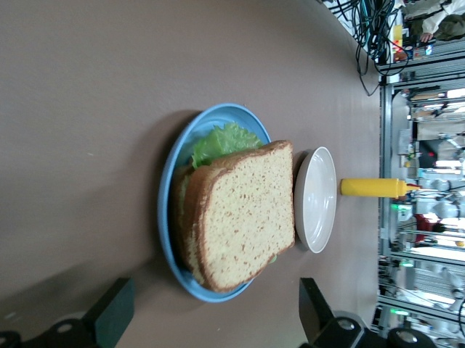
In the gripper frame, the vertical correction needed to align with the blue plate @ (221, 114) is 11.6 cm up.
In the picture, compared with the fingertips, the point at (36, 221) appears higher.
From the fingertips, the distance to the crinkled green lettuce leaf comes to 14.2 cm.
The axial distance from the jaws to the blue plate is 14.2 cm.
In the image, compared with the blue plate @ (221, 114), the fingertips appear lower.
